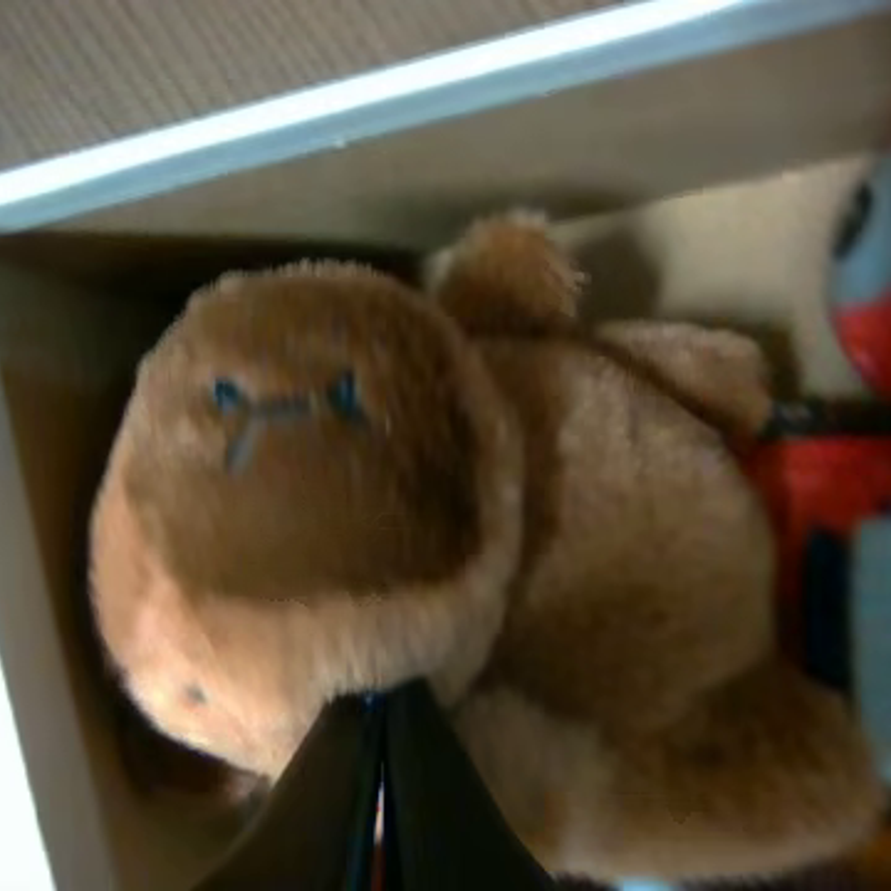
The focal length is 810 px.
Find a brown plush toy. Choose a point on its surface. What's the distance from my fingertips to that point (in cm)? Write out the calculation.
Where the fingertips would meet: at (377, 737), depth ≈ 9.5 cm
Brown plush toy: at (426, 493), depth ≈ 9.7 cm
Forward = object depth − fingertip depth = 9.7 − 9.5 = 0.2 cm
Right of the fingertips ≈ 0.6 cm
Down from the fingertips ≈ -2.9 cm
Total distance = √(forward² + right² + down²) = √(0.2² + 0.6² + (-2.9)²) = 3.0 cm
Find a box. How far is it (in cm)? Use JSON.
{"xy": [674, 120], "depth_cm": 11.5}
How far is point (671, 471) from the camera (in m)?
0.119
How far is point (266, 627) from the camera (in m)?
0.092
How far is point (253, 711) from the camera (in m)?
0.092
